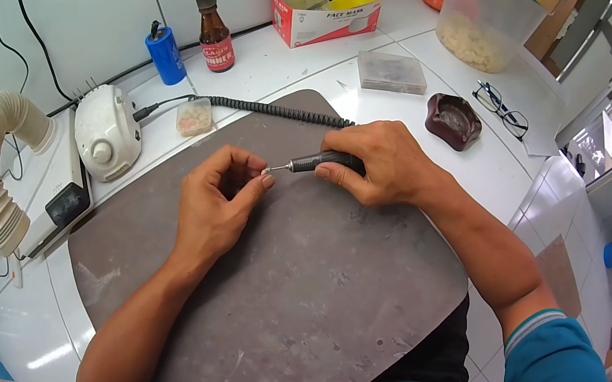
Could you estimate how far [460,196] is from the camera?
26.8cm

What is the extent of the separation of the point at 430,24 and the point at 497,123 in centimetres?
31.1

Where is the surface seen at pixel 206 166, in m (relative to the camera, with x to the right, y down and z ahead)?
(-0.103, -0.024, 0.262)

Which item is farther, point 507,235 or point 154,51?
point 154,51

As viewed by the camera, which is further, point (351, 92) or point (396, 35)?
point (396, 35)

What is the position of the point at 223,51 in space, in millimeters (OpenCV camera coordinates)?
(-140, -228, 381)

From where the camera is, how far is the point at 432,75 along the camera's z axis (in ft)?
1.444

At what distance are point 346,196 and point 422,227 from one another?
0.366 ft

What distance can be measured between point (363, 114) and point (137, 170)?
356 millimetres

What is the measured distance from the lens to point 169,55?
363mm

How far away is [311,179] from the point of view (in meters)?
0.347

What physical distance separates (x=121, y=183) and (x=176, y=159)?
105 millimetres

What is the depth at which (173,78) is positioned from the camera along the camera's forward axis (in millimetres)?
403

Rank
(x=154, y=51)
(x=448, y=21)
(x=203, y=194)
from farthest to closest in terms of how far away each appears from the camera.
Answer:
(x=448, y=21) > (x=154, y=51) > (x=203, y=194)

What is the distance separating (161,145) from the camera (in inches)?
14.52

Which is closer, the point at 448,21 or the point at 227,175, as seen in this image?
the point at 227,175

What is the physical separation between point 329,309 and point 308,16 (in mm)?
449

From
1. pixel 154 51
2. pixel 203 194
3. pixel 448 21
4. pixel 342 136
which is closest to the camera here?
pixel 203 194

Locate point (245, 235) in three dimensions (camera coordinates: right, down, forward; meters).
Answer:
(-0.075, 0.056, 0.320)

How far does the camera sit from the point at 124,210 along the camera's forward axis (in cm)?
32.9

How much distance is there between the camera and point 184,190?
261 mm

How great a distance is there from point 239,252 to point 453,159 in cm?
34.2

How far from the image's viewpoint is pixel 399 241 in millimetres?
320
